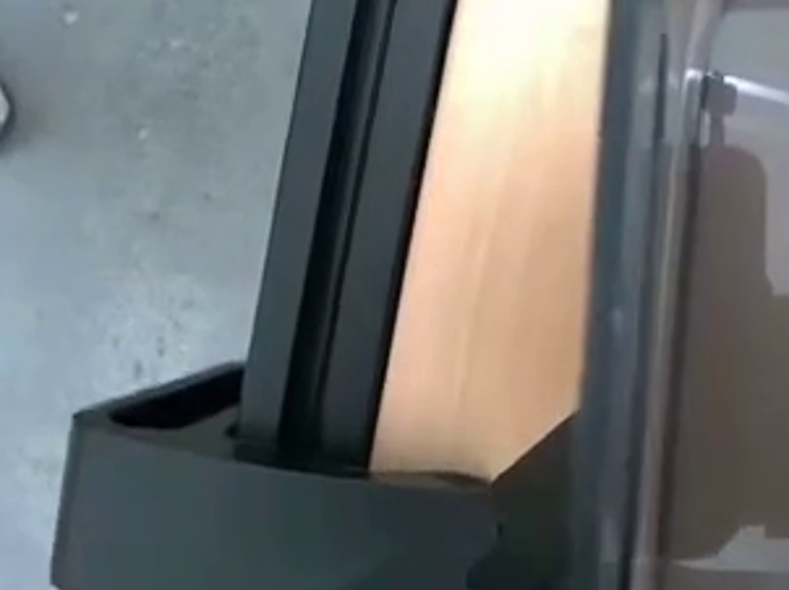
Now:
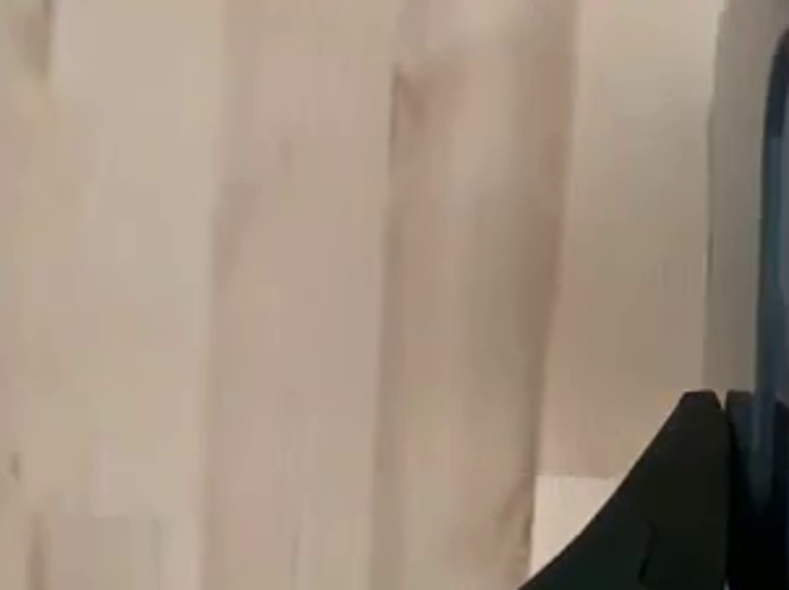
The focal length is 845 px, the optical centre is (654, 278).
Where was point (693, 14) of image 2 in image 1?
out of view
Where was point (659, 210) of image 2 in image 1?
out of view
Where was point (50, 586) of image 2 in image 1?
out of view
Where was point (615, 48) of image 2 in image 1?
out of view
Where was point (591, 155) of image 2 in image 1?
out of view
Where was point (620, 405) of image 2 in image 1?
out of view
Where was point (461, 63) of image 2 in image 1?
out of view
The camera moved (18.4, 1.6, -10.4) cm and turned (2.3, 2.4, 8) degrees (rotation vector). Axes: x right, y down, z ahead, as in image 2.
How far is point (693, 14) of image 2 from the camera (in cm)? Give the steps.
Match in image 1: out of view, so can't triangulate
Depth: about 24.5 cm
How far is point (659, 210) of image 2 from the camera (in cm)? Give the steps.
Match in image 1: out of view, so can't triangulate
Depth: about 24.5 cm
